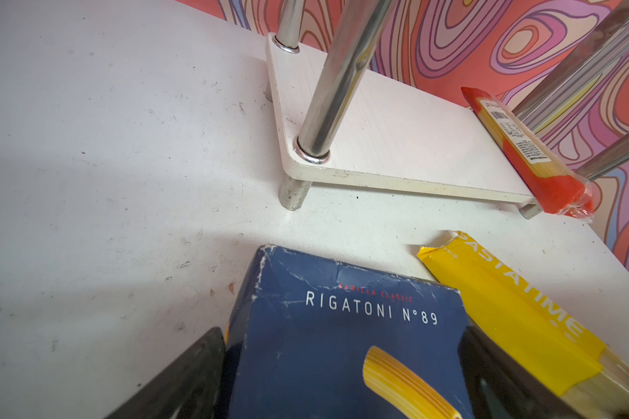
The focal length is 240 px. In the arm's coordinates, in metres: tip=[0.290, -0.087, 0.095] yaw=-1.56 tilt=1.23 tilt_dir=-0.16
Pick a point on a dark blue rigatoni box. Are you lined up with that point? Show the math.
Dark blue rigatoni box: at (344, 337)
Where the gripper would land if lowered vertically: (320, 354)
Gap right in the image ≈ 0.012 m
Gap up in the image ≈ 0.008 m
Image right, in the arm's axes = (cos(yaw), sin(yaw)) = (cos(-1.56), sin(-1.56)) = (0.011, -1.000)
Image up, in the arm's axes = (-sin(yaw), cos(yaw)) = (1.000, 0.011)
Move = gap right × image right + gap up × image up = 0.012 × (0.011, -1.000) + 0.008 × (1.000, 0.011) = (0.008, -0.012) m
New position = tip + move = (0.290, -0.087) + (0.008, -0.012) = (0.298, -0.099) m
Length of the move = √(0.008² + (-0.012)²) = 0.014 m
Lined up (within 0.02 m)? 0.014 < 0.02, so yes
